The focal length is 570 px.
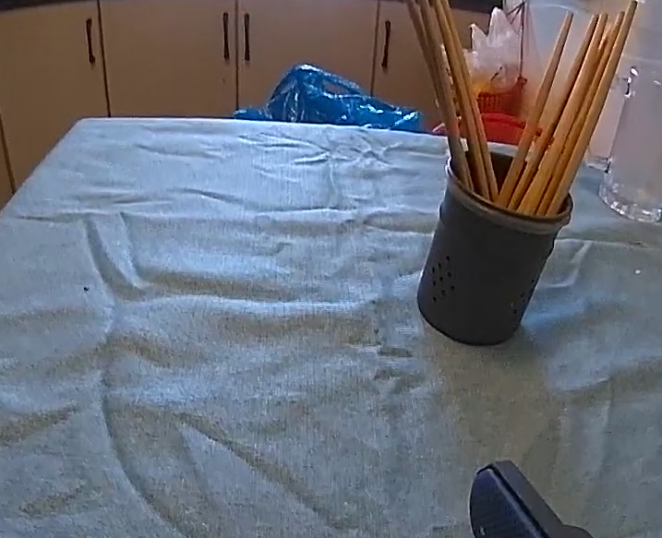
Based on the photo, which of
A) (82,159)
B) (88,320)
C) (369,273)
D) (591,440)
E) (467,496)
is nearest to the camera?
(467,496)

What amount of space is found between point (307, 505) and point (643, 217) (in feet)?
1.638

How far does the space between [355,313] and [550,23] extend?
1080 mm

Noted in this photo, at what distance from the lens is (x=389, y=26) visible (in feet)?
4.655

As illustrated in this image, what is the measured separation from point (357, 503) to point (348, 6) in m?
1.382

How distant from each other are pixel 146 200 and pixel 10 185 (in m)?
1.415

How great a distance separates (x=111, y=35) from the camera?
4.457 ft

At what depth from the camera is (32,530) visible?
21.3 cm

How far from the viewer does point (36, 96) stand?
1.429 metres

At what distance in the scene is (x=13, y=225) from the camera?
16.29 inches

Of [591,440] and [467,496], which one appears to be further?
[591,440]

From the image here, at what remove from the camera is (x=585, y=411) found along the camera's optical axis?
0.324 metres

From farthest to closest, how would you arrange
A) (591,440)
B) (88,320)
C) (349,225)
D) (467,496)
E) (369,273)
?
(349,225), (369,273), (88,320), (591,440), (467,496)

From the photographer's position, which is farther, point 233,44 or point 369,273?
point 233,44

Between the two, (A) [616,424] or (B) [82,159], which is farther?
(B) [82,159]

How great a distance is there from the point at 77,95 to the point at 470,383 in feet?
4.851

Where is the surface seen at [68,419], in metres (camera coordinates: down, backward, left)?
(0.080, -0.269, 0.137)

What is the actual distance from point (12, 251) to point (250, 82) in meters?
1.199

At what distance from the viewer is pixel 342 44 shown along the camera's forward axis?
143.9 centimetres

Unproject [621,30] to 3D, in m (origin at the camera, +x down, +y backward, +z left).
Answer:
(-0.152, -0.309, -0.192)

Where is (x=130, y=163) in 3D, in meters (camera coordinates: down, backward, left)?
(-0.104, -0.520, 0.191)

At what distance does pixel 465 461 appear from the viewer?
0.285 metres

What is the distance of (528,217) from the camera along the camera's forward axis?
0.304m
